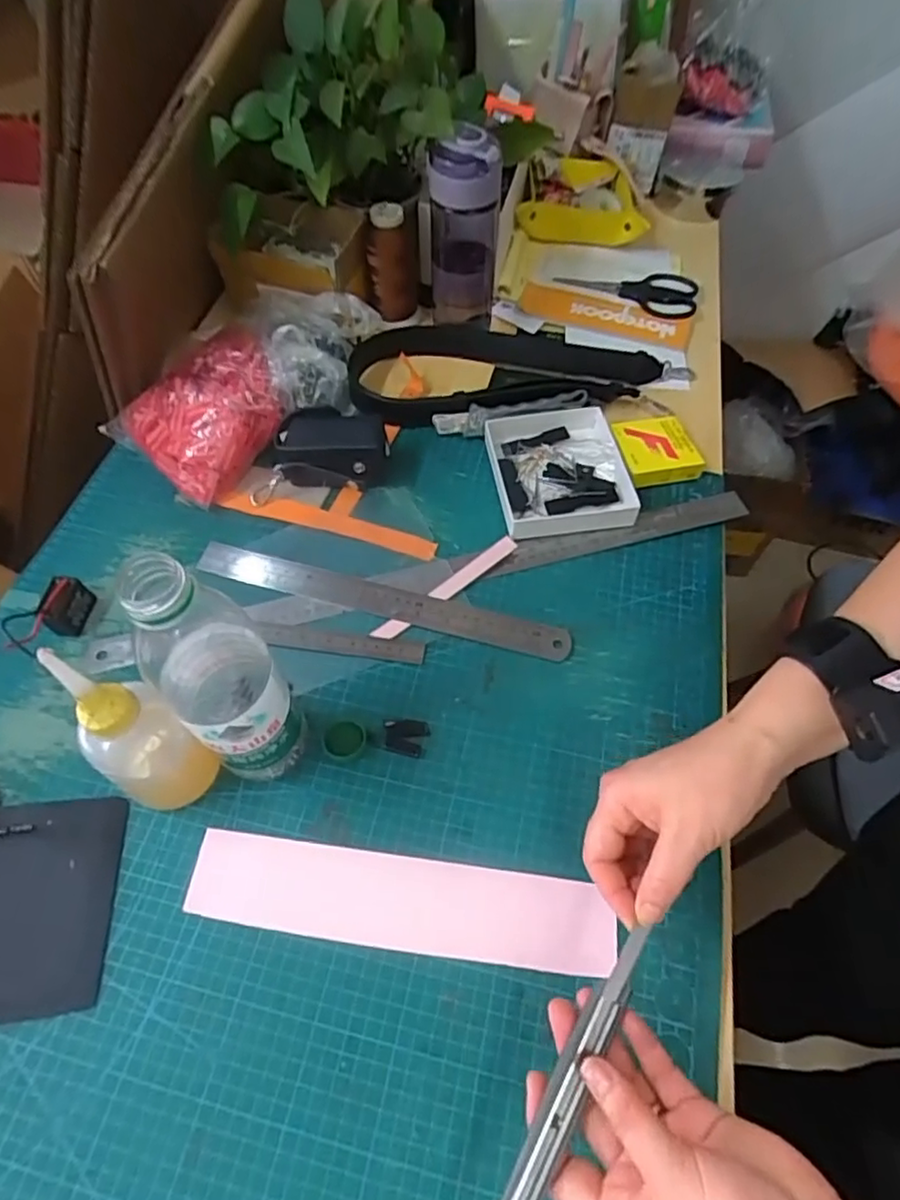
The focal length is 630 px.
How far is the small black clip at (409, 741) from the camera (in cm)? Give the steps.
Opposite edges: (383, 735), (430, 735)
True span ≈ 3.5 cm
Apparent span = 430 - 383 = 47 px
Distance = focal length · true span / apparent span = 630 · 3.5 / 47 = 46.9 cm
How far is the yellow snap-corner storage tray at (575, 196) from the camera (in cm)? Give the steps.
Opposite edges: (515, 214), (649, 222)
True span ≈ 17.4 cm
Apparent span = √((649 - 515)² + (222 - 214)²) = 134 px
Distance = focal length · true span / apparent span = 630 · 17.4 / 134 = 81.8 cm
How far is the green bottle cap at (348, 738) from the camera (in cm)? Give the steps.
Opposite edges: (322, 740), (368, 740)
True span ≈ 3.3 cm
Apparent span = 368 - 322 = 46 px
Distance = focal length · true span / apparent span = 630 · 3.3 / 46 = 45.2 cm
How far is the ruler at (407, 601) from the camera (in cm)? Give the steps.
Opposite edges: (202, 556), (571, 649)
True span ≈ 32.1 cm
Apparent span = √((571 - 202)² + (649 - 556)²) = 381 px
Distance = focal length · true span / apparent span = 630 · 32.1 / 381 = 53.1 cm
